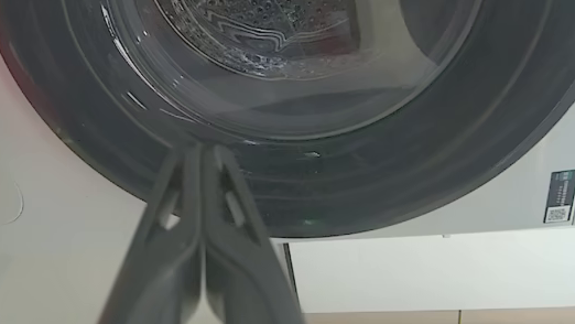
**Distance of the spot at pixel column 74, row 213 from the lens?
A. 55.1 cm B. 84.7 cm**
A.

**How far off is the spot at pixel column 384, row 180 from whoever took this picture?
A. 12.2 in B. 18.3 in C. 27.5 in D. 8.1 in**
B.

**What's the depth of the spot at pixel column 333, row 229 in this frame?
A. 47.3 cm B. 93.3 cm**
A.

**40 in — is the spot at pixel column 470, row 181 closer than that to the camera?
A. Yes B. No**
A.

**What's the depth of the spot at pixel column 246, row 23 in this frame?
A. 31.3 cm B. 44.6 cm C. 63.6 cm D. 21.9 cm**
B.

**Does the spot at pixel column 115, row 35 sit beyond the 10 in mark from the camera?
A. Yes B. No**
A.

